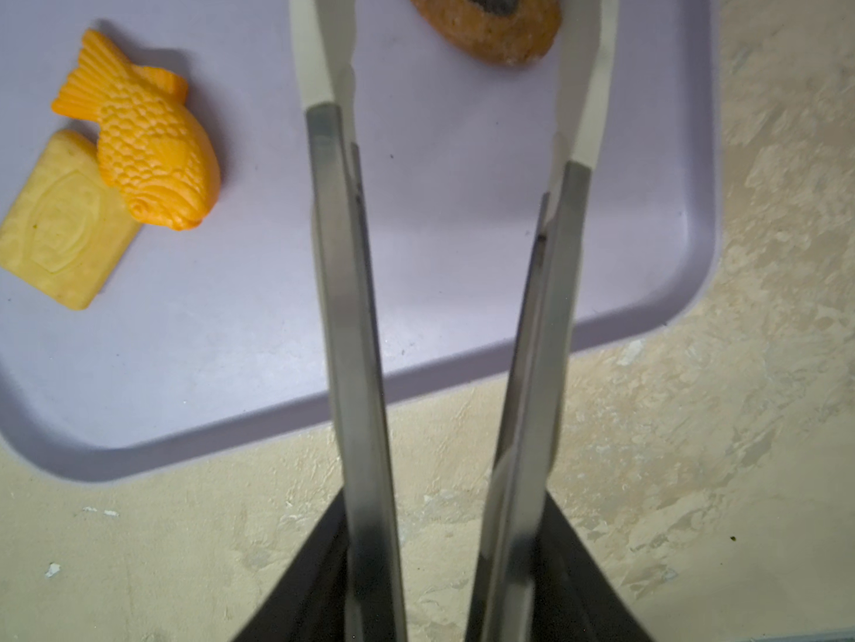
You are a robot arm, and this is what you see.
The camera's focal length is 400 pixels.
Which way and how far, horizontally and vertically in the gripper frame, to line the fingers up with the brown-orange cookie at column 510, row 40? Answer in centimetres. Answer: The alignment correction needed for the brown-orange cookie at column 510, row 40 in the gripper's frame is 2.1 centimetres to the right and 9.8 centimetres up.
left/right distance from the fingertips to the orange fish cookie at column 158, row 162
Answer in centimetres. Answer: The left/right displacement of the orange fish cookie at column 158, row 162 relative to the tool tip is 9.9 centimetres to the left.
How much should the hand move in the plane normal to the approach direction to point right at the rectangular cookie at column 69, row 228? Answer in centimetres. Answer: To line the gripper up with the rectangular cookie at column 69, row 228 in its own frame, it should move 14.3 centimetres to the left and 4.0 centimetres up.
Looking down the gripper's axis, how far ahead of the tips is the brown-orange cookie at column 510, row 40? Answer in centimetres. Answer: The axial distance from the jaws to the brown-orange cookie at column 510, row 40 is 9.3 centimetres.
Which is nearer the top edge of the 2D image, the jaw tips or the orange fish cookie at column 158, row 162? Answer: The orange fish cookie at column 158, row 162 is closer to the top edge than the jaw tips.
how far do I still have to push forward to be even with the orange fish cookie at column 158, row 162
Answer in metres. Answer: The orange fish cookie at column 158, row 162 lies ahead of the gripper tips, along the gripper axis, by 0.075 metres.
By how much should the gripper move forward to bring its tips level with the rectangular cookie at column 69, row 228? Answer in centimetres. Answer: The fingertips would draw even with the rectangular cookie at column 69, row 228 after a forward move of 7.9 centimetres.
